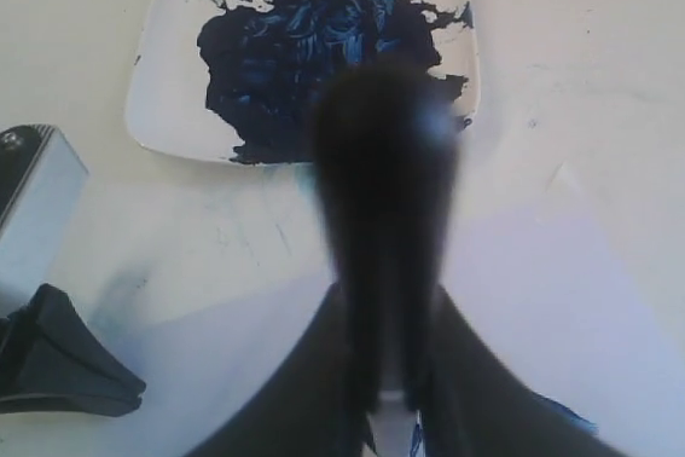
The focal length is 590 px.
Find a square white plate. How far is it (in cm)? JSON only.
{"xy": [302, 3], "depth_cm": 47.3}
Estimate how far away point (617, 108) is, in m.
0.410
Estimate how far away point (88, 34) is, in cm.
46.4
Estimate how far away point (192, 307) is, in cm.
33.9
